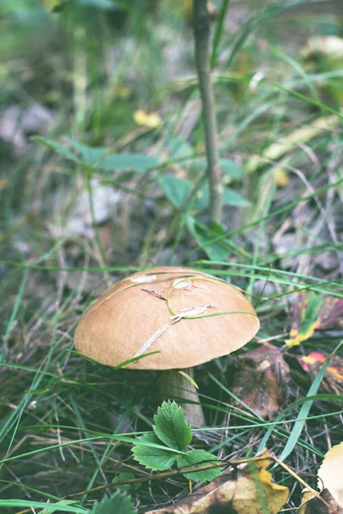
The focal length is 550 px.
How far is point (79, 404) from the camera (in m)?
0.316
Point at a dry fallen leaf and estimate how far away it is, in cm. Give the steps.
Pixel: (235, 493)
Edges: (147, 512), (285, 487)
Apparent size = sqrt((285 - 147)^2 + (512 - 487)^2) = 140 px
True size ≈ 6.1 cm
Depth = focal length * true size / apparent size = 550 * 6.1 / 140 = 24.0 cm
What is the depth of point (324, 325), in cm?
31.5
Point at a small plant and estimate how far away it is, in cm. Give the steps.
Pixel: (172, 445)
Edges: (153, 427), (213, 479)
Apparent size = sqrt((213 - 153)^2 + (479 - 427)^2) = 79 px
True size ≈ 3.7 cm
Depth = focal length * true size / apparent size = 550 * 3.7 / 79 = 25.8 cm
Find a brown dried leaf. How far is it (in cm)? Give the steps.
Pixel: (261, 379)
Edges: (261, 345), (263, 417)
Apparent size = sqrt((263 - 261)^2 + (417 - 345)^2) = 72 px
True size ≈ 3.9 cm
Depth = focal length * true size / apparent size = 550 * 3.9 / 72 = 29.8 cm
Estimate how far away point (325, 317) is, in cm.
31.9
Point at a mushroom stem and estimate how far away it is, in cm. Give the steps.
Pixel: (183, 393)
Edges: (167, 370), (203, 425)
Apparent size = sqrt((203 - 167)^2 + (425 - 370)^2) = 66 px
True size ≈ 3.5 cm
Depth = focal length * true size / apparent size = 550 * 3.5 / 66 = 29.2 cm
